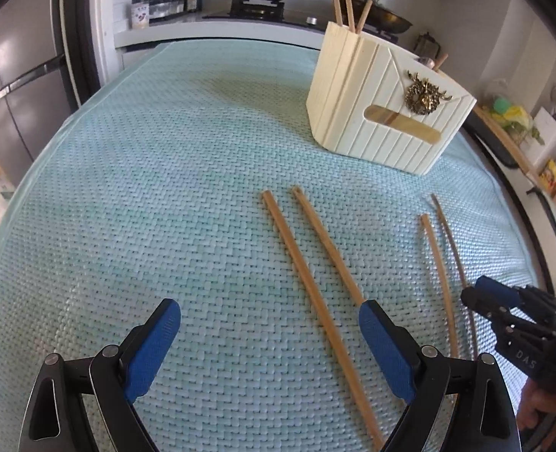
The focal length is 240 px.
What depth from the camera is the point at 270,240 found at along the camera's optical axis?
0.159m

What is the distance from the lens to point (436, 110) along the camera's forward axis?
0.168 meters

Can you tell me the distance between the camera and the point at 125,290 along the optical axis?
120mm

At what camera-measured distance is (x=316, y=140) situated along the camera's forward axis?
0.773 feet

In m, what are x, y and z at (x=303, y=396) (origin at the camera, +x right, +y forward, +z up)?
(0.015, 0.105, -0.094)

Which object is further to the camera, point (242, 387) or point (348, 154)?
point (348, 154)

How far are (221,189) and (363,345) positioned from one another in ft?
0.492

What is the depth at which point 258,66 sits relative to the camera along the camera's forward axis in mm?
355

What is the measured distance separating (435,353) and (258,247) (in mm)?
121

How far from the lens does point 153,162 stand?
18.2 cm

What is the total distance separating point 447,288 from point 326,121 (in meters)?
0.188

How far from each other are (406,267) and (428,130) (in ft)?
0.464

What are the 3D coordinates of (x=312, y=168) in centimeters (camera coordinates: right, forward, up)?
(3.2, 21.0, 5.3)

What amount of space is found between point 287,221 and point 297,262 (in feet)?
0.112

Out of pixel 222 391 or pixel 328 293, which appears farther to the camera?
pixel 328 293

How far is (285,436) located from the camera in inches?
3.52

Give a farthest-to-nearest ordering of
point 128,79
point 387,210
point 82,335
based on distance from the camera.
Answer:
1. point 128,79
2. point 387,210
3. point 82,335

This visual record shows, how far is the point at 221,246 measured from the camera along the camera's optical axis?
15.0 centimetres

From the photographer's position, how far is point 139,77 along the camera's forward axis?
291 mm

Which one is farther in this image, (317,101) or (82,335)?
(317,101)

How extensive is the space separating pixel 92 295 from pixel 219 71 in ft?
1.204

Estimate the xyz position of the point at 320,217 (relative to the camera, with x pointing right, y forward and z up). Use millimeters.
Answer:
(33, 179, 7)

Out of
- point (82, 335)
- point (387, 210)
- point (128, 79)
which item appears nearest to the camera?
point (82, 335)
